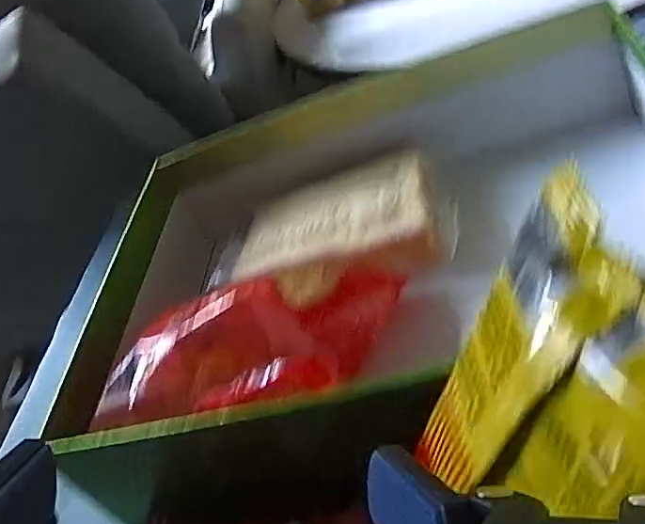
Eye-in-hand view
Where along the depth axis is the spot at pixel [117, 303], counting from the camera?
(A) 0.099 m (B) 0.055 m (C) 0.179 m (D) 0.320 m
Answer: D
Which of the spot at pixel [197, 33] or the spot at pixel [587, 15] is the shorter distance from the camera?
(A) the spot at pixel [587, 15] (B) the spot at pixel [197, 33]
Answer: A
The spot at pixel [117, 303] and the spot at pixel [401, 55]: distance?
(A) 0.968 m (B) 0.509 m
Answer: B
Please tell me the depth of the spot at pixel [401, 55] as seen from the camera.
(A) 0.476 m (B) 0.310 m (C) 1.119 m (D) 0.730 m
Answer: D
